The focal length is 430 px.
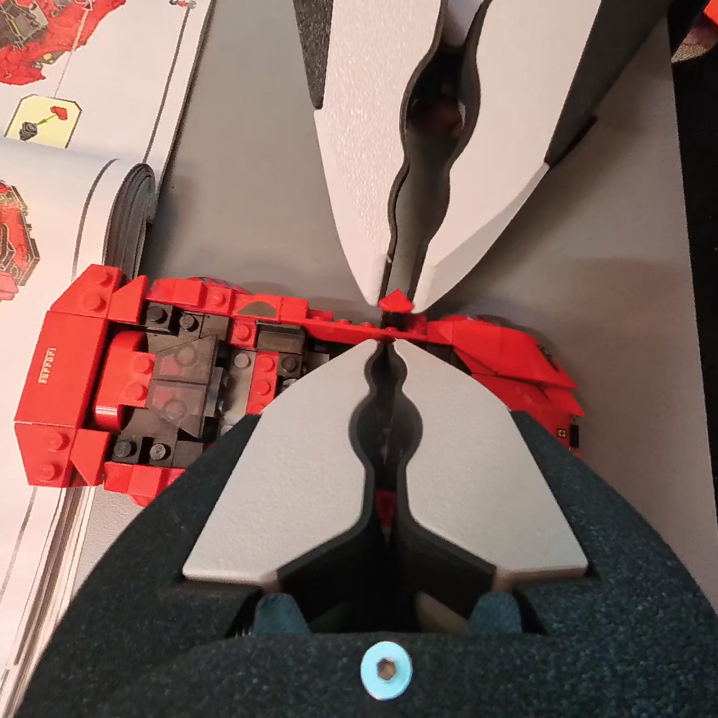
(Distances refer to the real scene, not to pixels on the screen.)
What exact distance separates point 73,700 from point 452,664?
0.149ft

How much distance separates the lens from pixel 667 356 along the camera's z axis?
16.7 centimetres

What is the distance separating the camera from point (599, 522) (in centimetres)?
6.7

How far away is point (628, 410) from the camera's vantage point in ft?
0.528

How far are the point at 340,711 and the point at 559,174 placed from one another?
0.675 ft

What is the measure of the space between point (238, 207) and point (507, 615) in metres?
0.167

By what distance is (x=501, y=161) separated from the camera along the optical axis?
115 mm

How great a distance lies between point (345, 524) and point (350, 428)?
2.4cm

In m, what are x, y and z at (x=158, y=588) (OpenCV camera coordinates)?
(-0.029, 0.034, 0.063)

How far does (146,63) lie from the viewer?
189 mm

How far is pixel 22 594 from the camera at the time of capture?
5.38 inches

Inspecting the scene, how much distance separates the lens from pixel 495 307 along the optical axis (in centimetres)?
17.0

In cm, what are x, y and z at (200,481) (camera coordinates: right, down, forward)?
(-2.9, 2.3, 8.1)

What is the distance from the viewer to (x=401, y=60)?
0.363ft

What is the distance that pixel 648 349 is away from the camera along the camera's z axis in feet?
0.550

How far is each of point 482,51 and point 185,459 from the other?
0.136m

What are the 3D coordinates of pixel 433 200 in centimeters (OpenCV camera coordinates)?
(3.2, -6.6, 18.0)
